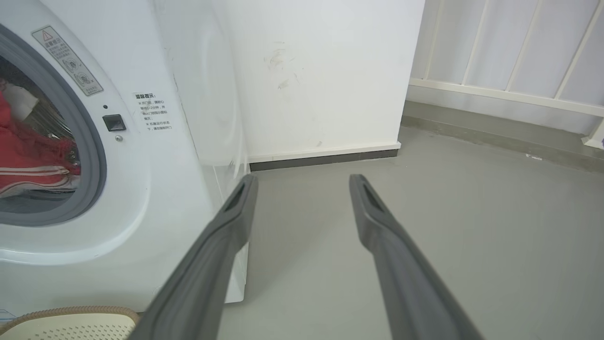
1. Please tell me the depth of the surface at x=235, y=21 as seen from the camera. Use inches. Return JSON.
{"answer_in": 29.6}
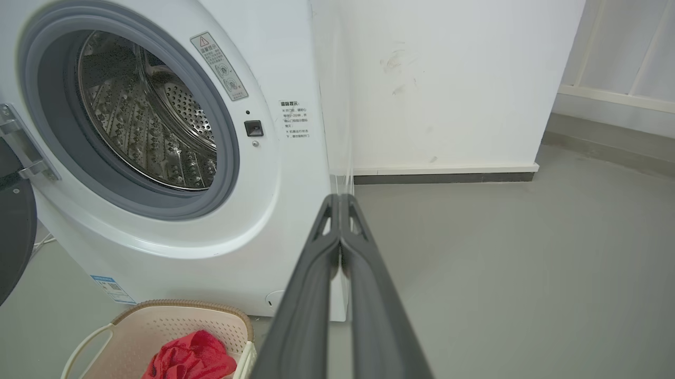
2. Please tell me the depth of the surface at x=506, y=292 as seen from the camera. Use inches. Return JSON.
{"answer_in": 24.4}
